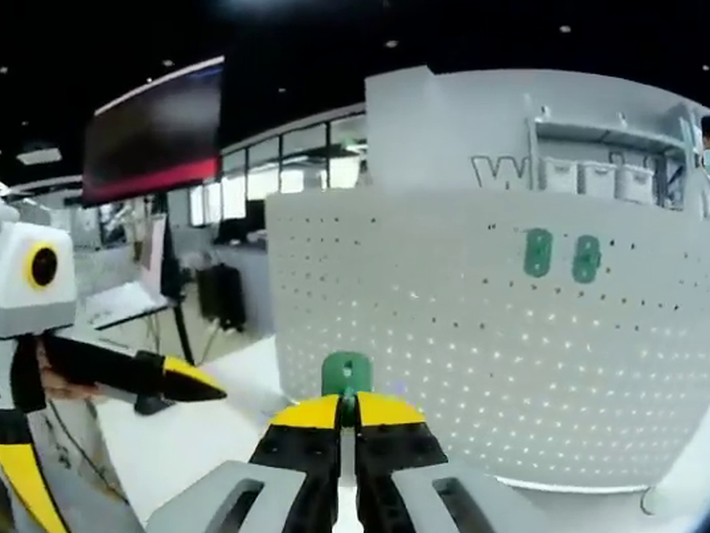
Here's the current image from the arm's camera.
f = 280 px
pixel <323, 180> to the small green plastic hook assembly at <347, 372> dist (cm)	410.7
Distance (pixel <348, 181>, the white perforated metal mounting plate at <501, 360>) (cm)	371.6
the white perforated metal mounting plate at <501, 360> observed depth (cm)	25.4
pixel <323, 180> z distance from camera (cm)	398.8
